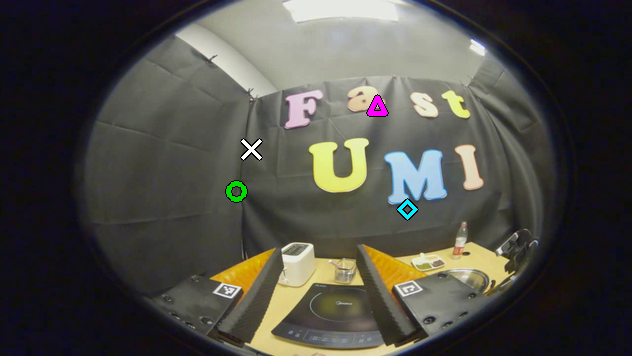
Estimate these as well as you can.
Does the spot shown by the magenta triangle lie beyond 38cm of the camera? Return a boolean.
True
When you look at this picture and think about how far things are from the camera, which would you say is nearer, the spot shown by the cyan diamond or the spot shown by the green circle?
The spot shown by the cyan diamond
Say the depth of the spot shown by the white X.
Approx. 107.3cm
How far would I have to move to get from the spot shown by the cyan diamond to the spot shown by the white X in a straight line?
Approx. 111.6cm
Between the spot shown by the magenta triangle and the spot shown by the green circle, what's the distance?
Approx. 116.9cm
